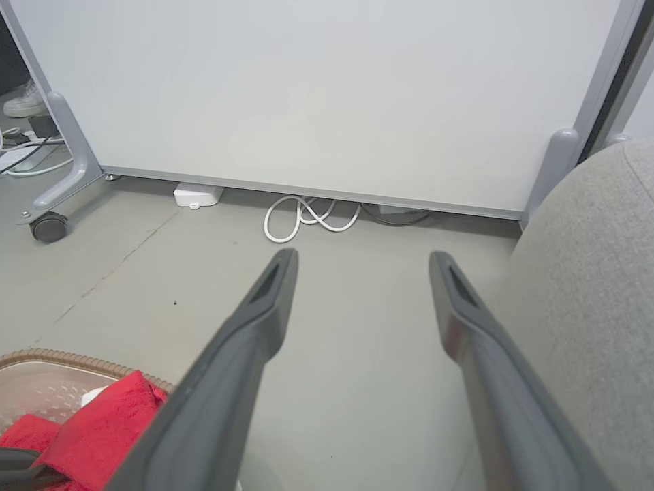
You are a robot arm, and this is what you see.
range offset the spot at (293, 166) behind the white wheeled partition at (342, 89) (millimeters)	128
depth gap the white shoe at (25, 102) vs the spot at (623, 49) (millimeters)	981
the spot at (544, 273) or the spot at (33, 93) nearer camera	spot at (544, 273)
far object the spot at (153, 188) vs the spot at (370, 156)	spot at (153, 188)
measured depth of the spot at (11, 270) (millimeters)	687
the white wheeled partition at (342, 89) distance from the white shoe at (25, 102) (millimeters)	1497
